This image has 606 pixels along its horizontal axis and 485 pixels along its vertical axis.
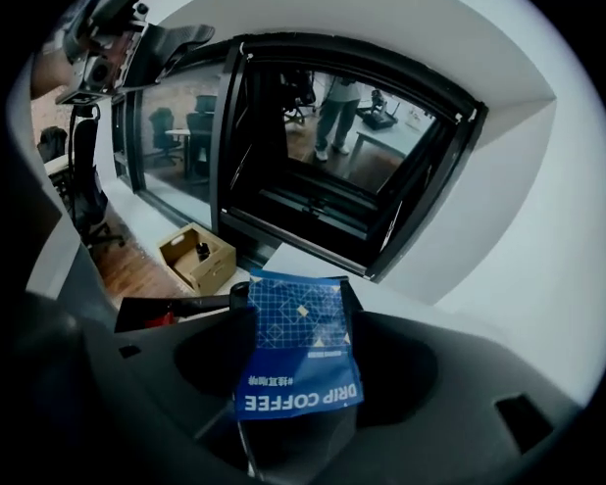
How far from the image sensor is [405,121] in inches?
36.44

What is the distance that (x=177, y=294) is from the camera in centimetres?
74.6

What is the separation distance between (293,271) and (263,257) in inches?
28.93

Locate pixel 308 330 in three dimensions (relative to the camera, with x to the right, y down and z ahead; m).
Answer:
(0.005, 0.076, 0.116)

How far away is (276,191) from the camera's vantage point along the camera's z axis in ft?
3.264

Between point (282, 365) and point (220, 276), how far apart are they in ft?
2.728

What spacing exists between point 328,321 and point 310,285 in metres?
0.042

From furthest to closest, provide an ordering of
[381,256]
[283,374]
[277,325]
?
[381,256] > [277,325] > [283,374]

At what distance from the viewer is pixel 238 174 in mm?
720

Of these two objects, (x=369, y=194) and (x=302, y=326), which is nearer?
(x=302, y=326)

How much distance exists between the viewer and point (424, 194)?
409mm

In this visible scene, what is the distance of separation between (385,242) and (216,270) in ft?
2.826

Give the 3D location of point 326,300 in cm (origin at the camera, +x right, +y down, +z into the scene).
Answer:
(2.4, 6.1, 14.8)

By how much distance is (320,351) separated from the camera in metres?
0.106

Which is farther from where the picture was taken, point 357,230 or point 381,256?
point 357,230

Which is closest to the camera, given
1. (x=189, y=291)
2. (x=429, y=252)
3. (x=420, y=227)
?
(x=429, y=252)

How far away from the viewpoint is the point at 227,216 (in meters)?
0.755

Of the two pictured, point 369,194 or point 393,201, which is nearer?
point 393,201

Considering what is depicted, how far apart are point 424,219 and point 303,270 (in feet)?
1.604

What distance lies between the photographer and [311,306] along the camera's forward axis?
13.6cm

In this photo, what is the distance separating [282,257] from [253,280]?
0.501 feet

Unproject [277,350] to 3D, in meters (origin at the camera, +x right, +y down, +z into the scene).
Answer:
(-0.020, 0.084, 0.100)

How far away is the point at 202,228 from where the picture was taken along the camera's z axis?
32.54 inches
